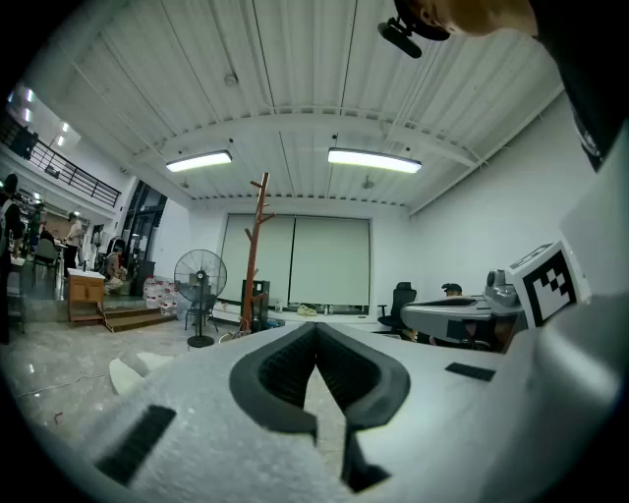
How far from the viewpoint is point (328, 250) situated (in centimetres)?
327.1

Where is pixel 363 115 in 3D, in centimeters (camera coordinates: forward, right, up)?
(127.0, 55.2, 150.0)

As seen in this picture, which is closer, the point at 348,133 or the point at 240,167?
the point at 348,133

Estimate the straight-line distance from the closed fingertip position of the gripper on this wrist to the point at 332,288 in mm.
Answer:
3123

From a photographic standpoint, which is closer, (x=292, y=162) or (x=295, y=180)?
(x=292, y=162)

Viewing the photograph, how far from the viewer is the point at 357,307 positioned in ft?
9.955

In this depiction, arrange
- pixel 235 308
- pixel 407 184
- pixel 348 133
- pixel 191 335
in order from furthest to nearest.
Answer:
pixel 235 308, pixel 407 184, pixel 191 335, pixel 348 133

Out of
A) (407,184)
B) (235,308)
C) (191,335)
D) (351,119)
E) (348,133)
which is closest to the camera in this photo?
(351,119)

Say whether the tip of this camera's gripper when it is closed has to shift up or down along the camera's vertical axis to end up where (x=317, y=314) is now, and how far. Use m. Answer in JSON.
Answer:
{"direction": "down", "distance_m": 1.299}

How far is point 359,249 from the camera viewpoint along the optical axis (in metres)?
3.263

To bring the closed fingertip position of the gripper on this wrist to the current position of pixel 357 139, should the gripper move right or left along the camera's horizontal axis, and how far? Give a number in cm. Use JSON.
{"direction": "right", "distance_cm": 55.1}

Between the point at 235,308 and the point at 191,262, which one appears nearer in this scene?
the point at 191,262

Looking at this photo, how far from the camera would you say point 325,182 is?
263.6 centimetres

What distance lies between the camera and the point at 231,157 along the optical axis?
1.623m

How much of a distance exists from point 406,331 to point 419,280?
4.103 ft

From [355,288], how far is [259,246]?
2346 mm

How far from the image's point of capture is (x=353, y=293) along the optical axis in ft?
10.107

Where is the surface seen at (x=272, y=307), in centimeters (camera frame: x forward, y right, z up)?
(302.6, -88.7, -127.1)

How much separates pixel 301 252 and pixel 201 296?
6.829 feet

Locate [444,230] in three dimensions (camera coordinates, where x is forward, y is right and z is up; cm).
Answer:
(225.0, 247.3, 36.2)

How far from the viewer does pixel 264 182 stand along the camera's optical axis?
30.41 inches

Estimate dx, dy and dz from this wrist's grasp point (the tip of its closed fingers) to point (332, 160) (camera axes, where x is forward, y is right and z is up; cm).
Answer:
(147.9, 21.6, 110.6)

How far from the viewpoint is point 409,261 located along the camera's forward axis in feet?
10.003

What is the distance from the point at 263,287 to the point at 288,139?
229.2cm

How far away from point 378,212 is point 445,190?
58.73 inches

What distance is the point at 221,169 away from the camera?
2235 mm

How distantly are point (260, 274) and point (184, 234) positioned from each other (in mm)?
2423
